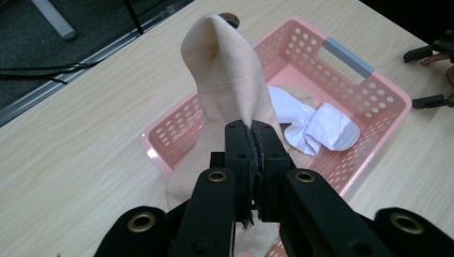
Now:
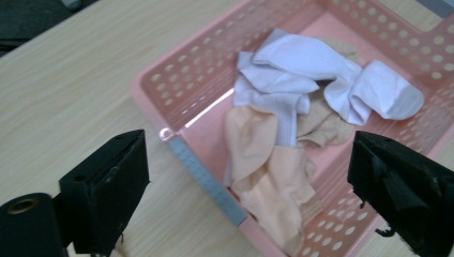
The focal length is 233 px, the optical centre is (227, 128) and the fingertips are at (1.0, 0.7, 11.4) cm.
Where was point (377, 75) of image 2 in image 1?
[326, 116]
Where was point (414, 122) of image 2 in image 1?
[351, 152]
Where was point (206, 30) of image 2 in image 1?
[194, 95]
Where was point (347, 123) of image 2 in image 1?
[304, 154]
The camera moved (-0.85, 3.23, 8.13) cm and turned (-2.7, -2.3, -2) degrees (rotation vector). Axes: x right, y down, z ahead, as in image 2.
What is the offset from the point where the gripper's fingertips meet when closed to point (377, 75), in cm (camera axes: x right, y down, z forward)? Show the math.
Match in image 1: (326, 116)
Lens distortion: small
With the camera's turn undone = (326, 116) rotated by (2.7, 2.3, 2) degrees = (338, 108)
Parallax in x = 338 - 377 = -39 px
Pixels from centre = 338 - 227 = 111 px
Depth = (focal length × move right - pixels from centre × move ahead) / parallax = (233 × (-0.85) - 111 × 8.13) / (-39) = (-198.05 - 902.43) / (-39) = -1100.48 / (-39) = 28.2 cm
Right of the camera ≈ 18.4 cm
Down from the camera ≈ -6.5 cm
From the fingertips = (right, down, depth) - fingertips = (18.4, -6.5, 28.2) - (1.0, 0.7, 11.4) = (17.4, -7.2, 16.8) cm
Would closing now pinch that exact spot? no
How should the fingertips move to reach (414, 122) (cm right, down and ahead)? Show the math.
Match in image 1: (351, 152)
Lens distortion: small
With the camera's turn undone = (351, 152) rotated by (2.7, 2.3, 2) degrees = (362, 146)
Parallax in x = 362 - 414 = -52 px
Pixels from centre = 362 - 227 = 135 px
Depth = (focal length × move right - pixels from centre × move ahead) / parallax = (233 × (-0.85) - 135 × 8.13) / (-52) = (-198.05 - 1097.55) / (-52) = -1295.6 / (-52) = 24.9 cm
Right of the camera ≈ 20.3 cm
Down from the camera ≈ -0.7 cm
From the fingertips = (right, down, depth) - fingertips = (20.3, -0.7, 24.9) - (1.0, 0.7, 11.4) = (19.3, -1.4, 13.5) cm
Would closing now pinch that exact spot? no
